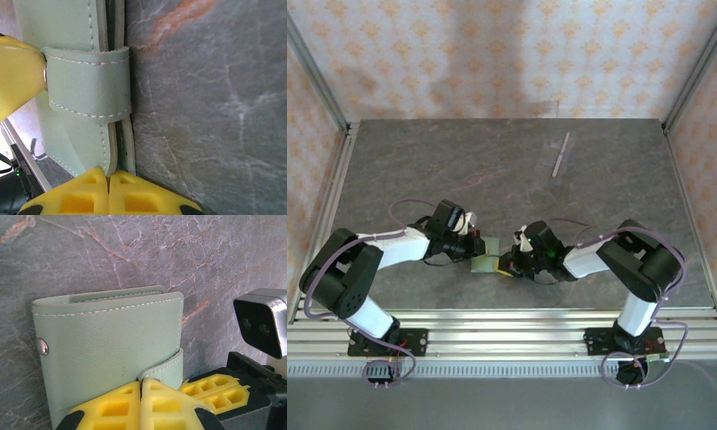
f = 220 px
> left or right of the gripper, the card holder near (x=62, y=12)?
left
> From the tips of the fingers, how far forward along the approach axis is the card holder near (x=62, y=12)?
12 mm
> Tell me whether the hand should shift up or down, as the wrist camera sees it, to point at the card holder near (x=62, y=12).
up
